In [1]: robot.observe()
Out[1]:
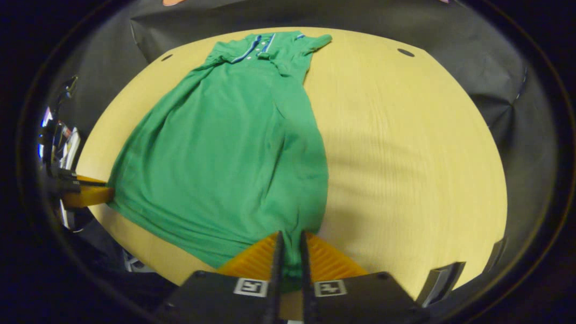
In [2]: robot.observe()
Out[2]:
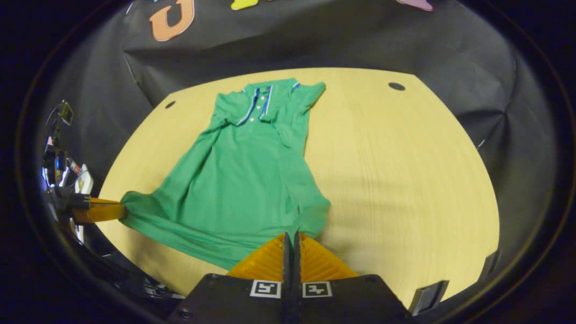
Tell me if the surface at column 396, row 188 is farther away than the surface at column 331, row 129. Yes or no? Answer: No.
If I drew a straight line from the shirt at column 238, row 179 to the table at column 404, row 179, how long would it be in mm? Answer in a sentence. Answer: distance from the shirt at column 238, row 179 to the table at column 404, row 179 is roughly 252 mm
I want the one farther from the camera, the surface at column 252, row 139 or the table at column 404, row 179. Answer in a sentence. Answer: Between the surface at column 252, row 139 and the table at column 404, row 179, the object deeper in the scene is the surface at column 252, row 139.
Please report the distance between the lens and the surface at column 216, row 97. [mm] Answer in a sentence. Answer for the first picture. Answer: The surface at column 216, row 97 sits 240 mm from the camera.
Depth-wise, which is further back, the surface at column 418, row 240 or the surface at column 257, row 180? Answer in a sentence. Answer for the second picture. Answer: Seen from the camera, of the surface at column 418, row 240 and the surface at column 257, row 180 the further one is the surface at column 257, row 180.
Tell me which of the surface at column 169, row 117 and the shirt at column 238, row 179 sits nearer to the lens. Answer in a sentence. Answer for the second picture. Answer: Weighing the surface at column 169, row 117 against the shirt at column 238, row 179 for camera distance, the nearer is the shirt at column 238, row 179.
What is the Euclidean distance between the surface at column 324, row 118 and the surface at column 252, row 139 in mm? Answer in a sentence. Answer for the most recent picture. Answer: The segment joining the surface at column 324, row 118 and the surface at column 252, row 139 has a length of 147 mm.
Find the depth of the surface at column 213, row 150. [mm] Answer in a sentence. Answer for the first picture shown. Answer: Judging by eye, the surface at column 213, row 150 is 195 mm from the camera.
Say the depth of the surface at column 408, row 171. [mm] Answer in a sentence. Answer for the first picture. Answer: Relative to the camera, the surface at column 408, row 171 sits at a depth of 156 mm.
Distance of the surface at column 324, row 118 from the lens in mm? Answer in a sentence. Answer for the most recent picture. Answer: The depth of the surface at column 324, row 118 is 334 mm.
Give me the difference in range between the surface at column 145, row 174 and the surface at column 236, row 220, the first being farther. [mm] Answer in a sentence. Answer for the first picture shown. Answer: The distance from the camera to the surface at column 145, row 174 exceeds that to the surface at column 236, row 220 by 23 mm.
